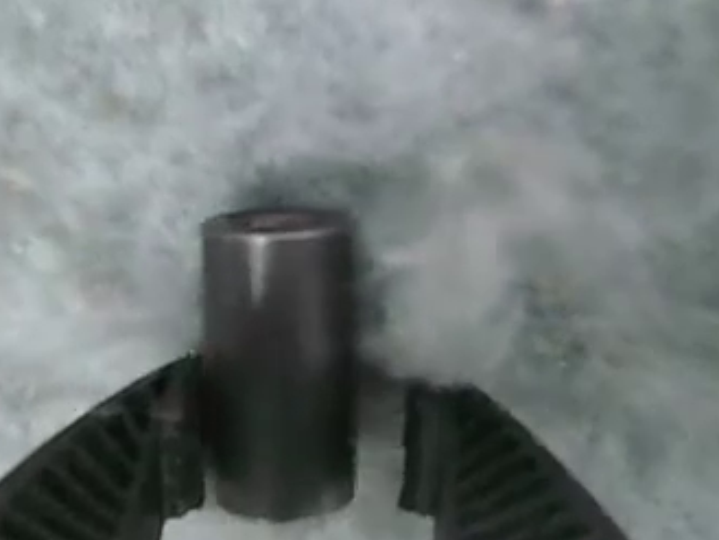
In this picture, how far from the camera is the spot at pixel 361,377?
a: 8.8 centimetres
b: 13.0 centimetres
b
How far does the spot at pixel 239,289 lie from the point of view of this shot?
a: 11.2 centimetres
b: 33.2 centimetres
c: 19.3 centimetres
a
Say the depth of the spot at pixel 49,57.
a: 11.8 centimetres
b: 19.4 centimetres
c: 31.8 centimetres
a
